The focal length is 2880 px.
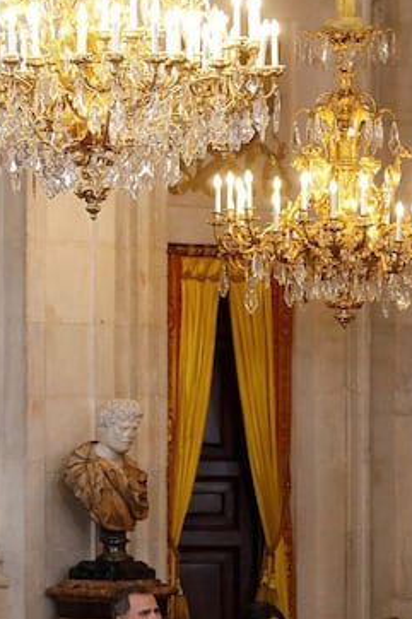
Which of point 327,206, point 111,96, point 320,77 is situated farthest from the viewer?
point 320,77

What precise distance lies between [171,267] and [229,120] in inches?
172

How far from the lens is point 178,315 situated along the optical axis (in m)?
15.5

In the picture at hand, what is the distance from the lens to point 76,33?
10744mm

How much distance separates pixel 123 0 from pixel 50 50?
1.10 ft

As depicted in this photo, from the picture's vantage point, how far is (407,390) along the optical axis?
54.3ft

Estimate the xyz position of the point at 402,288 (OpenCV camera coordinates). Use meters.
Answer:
(1.10, -0.12, 16.08)

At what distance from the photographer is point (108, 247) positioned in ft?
47.5

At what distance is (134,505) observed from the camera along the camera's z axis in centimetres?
1384

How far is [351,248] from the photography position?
13.5 meters

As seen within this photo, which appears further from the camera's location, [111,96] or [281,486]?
[281,486]

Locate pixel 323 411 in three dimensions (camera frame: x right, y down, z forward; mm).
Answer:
(663, 572, 16206)

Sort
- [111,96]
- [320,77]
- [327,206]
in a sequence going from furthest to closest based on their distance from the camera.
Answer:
1. [320,77]
2. [327,206]
3. [111,96]

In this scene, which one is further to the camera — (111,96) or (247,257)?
(247,257)

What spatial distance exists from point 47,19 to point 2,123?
22.0 inches

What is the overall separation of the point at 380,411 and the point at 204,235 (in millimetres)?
1590

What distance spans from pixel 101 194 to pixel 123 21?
2.57 ft

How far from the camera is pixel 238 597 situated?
16081 mm

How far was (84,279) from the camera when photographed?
46.9 ft

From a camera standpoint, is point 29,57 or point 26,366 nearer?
point 29,57

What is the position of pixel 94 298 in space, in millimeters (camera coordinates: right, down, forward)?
(-554, -55, 14361)

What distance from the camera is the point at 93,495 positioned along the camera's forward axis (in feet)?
45.1

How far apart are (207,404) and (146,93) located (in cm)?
529
